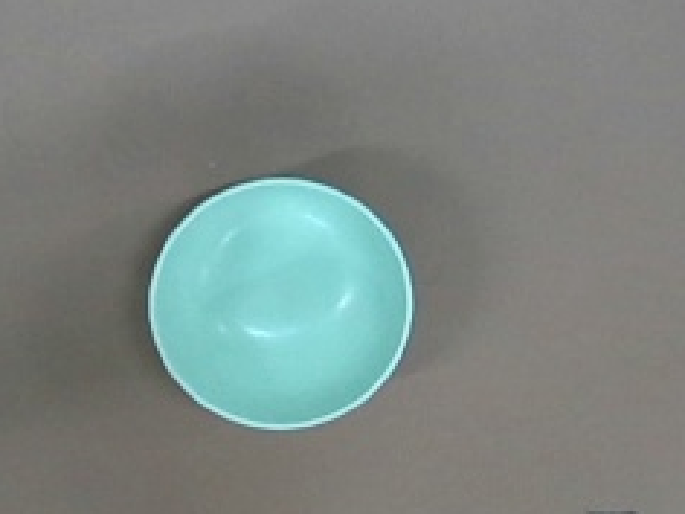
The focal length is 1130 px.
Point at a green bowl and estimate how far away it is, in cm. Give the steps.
Location: (280, 291)
Edge pixels: (149, 303), (410, 303)
Size in the image = 410 - 149 = 261 px
Real size: about 13.7 cm
Depth = focal length * real size / size in the image = 1130 * 13.7 / 261 = 59.3 cm
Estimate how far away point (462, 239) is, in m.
0.62
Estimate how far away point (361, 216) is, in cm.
58.9
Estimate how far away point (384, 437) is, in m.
0.64
